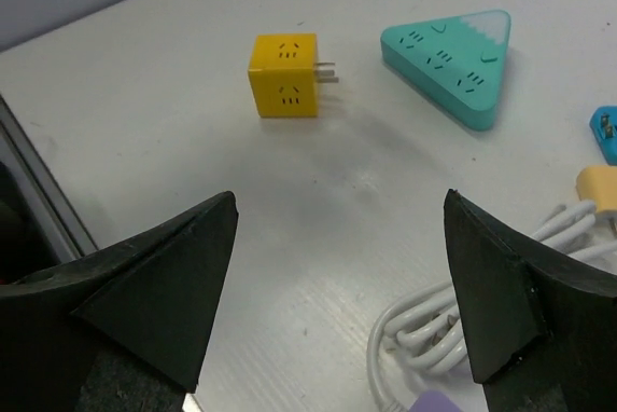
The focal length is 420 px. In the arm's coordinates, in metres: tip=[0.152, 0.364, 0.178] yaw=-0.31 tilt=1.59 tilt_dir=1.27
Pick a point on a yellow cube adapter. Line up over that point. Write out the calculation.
Yellow cube adapter: pixel (614, 187)
Spot straight below the gripper: (360, 349)
Offset right in the image ≈ 0.197 m
Offset up in the image ≈ 0.110 m
Image right, in the arm's axes = (cos(yaw), sin(yaw)) = (cos(-0.31), sin(-0.31)) = (0.952, -0.305)
Image up, in the arm's axes = (-sin(yaw), cos(yaw)) = (0.305, 0.952)
Move = offset right × image right + offset up × image up = 0.197 × (0.952, -0.305) + 0.110 × (0.305, 0.952) = (0.221, 0.045) m
Target = tip + move = (0.152, 0.364) + (0.221, 0.045) = (0.373, 0.409) m
Length of the move = √(0.221² + 0.045²) = 0.226 m
Lined up already (within 0.02 m)? 0.226 ≥ 0.02, so no
